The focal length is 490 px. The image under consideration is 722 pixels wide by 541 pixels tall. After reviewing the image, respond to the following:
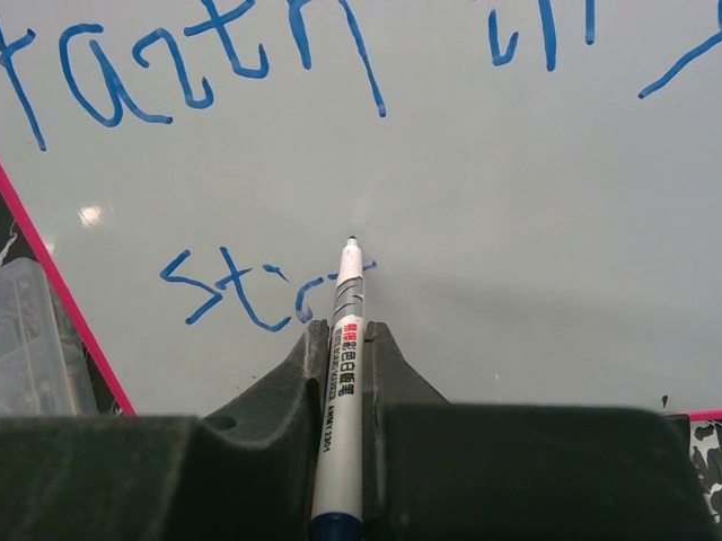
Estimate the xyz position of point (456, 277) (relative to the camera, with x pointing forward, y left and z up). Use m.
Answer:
(0.210, -0.041, -0.003)

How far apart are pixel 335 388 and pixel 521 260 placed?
0.415 ft

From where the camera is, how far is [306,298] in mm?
220

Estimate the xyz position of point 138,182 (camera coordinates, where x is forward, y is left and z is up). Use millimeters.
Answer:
(199, 89, 36)

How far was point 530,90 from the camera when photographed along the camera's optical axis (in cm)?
17.2

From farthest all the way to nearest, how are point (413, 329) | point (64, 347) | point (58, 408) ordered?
point (64, 347) → point (58, 408) → point (413, 329)

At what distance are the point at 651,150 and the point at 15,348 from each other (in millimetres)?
364

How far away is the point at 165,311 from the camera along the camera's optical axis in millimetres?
227

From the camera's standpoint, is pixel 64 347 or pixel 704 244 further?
pixel 64 347

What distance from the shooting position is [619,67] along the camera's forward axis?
16.5 centimetres

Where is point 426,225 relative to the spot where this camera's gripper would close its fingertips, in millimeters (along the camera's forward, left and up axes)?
(50, -30, 37)

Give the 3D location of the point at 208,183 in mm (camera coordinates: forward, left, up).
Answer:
(197, 61, 35)

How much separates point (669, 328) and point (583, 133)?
10.3 centimetres

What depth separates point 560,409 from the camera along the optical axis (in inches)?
1.32

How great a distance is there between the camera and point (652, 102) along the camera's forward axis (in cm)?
17.0

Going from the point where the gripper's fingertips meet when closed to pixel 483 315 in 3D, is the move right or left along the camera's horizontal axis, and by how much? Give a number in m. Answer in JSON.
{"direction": "right", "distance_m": 0.058}

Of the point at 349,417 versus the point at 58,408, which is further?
the point at 58,408

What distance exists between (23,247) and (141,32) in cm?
30.9

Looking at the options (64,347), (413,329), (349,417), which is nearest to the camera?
(349,417)

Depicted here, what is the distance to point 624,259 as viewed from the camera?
0.658ft

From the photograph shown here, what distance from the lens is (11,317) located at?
32.1cm

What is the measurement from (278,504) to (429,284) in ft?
0.53

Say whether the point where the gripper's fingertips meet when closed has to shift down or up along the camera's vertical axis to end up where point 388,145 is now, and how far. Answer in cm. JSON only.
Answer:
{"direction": "up", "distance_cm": 6.6}

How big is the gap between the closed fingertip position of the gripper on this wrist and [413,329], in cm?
8.0

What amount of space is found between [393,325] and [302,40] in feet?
0.40

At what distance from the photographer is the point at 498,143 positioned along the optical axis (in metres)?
0.18
